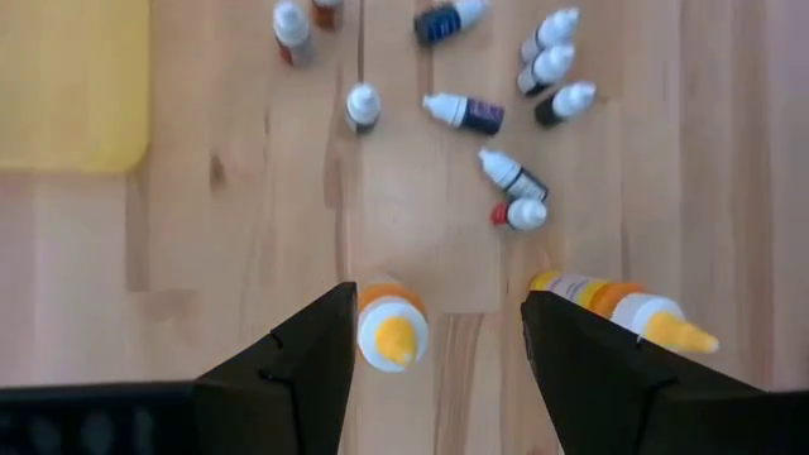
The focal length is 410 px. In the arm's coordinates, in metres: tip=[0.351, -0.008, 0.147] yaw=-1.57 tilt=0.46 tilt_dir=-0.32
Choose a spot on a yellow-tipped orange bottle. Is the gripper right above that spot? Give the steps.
Yellow-tipped orange bottle: pixel (392, 327)
Going straight down, the gripper lands at: (408, 289)
Error right in the image ≈ -0.009 m
Error up in the image ≈ -0.012 m
Image right, in the arm's axes = (cos(yaw), sin(yaw)) = (cos(-1.57), sin(-1.57)) = (0.001, -1.000)
Image up, in the arm's axes = (-sin(yaw), cos(yaw)) = (1.000, 0.001)
Move = error right · image right + error up · image up = -0.009 · (0.001, -1.000) + (-0.012) · (1.000, 0.001) = (-0.012, 0.009) m
Goal = tip + move = (0.351, -0.008) + (-0.012, 0.009) = (0.339, 0.001) m
Distance to move = √((-0.012)² + 0.009²) = 0.015 m
Lined up (within 0.02 m)? 0.015 < 0.02, so yes
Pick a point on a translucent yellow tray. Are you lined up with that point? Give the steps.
Translucent yellow tray: pixel (73, 42)
Going straight down, the gripper lands at: (408, 289)
Error right in the image ≈ -0.175 m
Error up in the image ≈ 0.132 m
Image right, in the arm's axes = (cos(yaw), sin(yaw)) = (cos(-1.57), sin(-1.57)) = (0.001, -1.000)
Image up, in the arm's axes = (-sin(yaw), cos(yaw)) = (1.000, 0.001)
Move = error right · image right + error up · image up = -0.175 · (0.001, -1.000) + 0.132 · (1.000, 0.001) = (0.132, 0.175) m
Goal = tip + move = (0.351, -0.008) + (0.132, 0.175) = (0.483, 0.167) m
Distance to move = √(0.132² + 0.175²) = 0.219 m
Lined up (within 0.02 m)? 0.219 ≥ 0.02, so no
